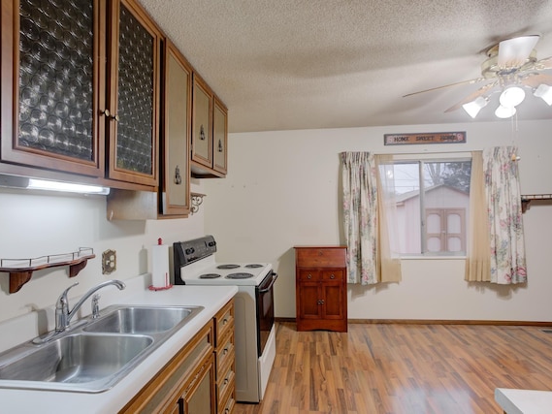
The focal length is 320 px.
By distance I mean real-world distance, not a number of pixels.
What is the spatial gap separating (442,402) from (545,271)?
8.22 ft

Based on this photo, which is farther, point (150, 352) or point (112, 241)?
point (112, 241)

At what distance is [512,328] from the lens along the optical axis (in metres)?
3.66

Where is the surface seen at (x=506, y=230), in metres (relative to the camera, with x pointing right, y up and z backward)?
(2.62, -0.26, -3.62)

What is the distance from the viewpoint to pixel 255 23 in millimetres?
1728

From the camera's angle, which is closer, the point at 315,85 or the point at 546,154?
the point at 315,85

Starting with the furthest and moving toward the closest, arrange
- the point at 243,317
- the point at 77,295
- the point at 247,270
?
1. the point at 247,270
2. the point at 243,317
3. the point at 77,295

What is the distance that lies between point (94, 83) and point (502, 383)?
3.33 meters

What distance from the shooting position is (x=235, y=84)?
2534 mm

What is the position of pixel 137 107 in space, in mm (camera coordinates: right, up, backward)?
(-655, 472, -1491)

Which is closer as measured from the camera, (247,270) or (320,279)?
(247,270)

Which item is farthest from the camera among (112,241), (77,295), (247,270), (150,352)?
(247,270)

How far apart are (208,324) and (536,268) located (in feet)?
13.0

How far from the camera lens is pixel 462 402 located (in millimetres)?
2253

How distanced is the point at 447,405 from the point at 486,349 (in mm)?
1226

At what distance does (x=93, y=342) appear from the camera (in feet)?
4.31

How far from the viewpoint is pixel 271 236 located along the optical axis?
4015 millimetres

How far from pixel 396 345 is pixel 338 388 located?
1062mm

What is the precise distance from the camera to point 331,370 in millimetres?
2735

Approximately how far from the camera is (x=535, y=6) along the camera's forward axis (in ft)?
5.20

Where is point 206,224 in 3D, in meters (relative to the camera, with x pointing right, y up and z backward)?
(-0.90, -0.23, -4.09)

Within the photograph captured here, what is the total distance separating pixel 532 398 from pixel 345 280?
2.41 meters

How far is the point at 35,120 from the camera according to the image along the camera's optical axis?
3.04 ft
